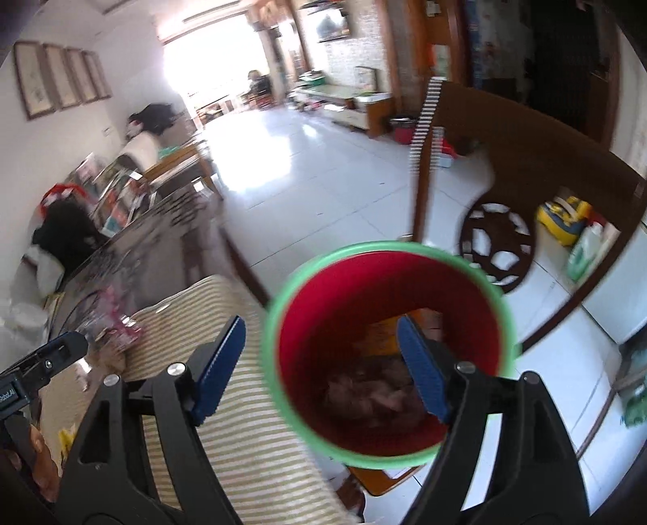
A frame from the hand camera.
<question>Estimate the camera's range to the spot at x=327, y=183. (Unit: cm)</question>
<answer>185 centimetres</answer>
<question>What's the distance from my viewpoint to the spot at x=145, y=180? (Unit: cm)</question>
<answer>159 centimetres</answer>
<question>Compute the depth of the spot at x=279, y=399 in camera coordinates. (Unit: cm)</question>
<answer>19 centimetres</answer>
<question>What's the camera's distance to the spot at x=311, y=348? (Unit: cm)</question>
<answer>31 centimetres</answer>
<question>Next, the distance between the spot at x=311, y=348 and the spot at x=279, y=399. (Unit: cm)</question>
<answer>13 centimetres</answer>
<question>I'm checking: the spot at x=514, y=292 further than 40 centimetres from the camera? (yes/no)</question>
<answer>yes</answer>
